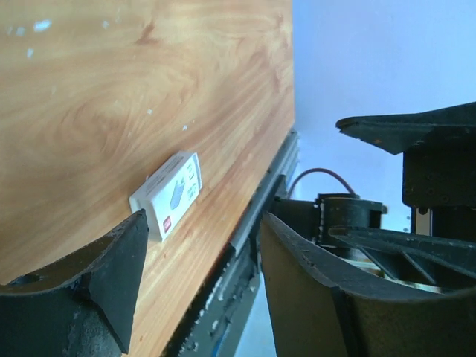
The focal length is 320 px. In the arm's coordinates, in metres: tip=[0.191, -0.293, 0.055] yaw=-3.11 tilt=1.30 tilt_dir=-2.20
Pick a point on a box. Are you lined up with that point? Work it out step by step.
Box: at (172, 193)
Spot straight below the gripper: (113, 211)
Error right in the image ≈ 0.032 m
Error up in the image ≈ 0.009 m
Image right, in the arm's axes = (cos(yaw), sin(yaw)) = (cos(-3.11), sin(-3.11)) = (-1.000, -0.032)
Image up, in the arm's axes = (-sin(yaw), cos(yaw)) = (0.032, -1.000)
Move = error right * image right + error up * image up = 0.032 * (-1.000, -0.032) + 0.009 * (0.032, -1.000) = (-0.032, -0.010) m
New position = tip + move = (0.191, -0.293) + (-0.032, -0.010) = (0.159, -0.303) m
Length of the move = sqrt((-0.032)^2 + (-0.010)^2) = 0.034 m
Lined up (within 0.02 m)? 0.034 >= 0.02, so no
